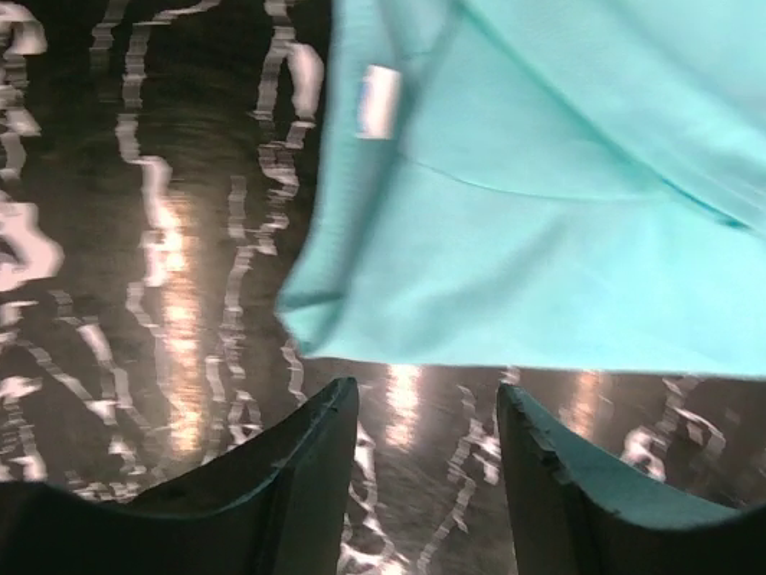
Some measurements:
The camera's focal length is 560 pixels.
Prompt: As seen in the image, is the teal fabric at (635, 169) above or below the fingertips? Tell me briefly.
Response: In the image, the teal fabric at (635, 169) is above the fingertips.

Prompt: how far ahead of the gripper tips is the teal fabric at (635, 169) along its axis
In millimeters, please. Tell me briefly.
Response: Looks like 124 millimeters.

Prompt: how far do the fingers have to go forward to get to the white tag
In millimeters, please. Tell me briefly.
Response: About 128 millimeters along the axis.

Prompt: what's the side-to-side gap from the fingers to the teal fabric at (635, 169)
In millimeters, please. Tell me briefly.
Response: For the teal fabric at (635, 169): 88 millimeters to the right.

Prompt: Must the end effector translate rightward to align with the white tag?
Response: no

